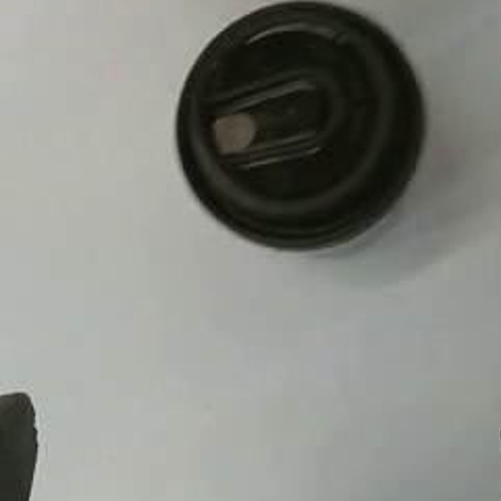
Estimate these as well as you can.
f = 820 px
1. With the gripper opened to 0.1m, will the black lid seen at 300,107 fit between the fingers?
yes
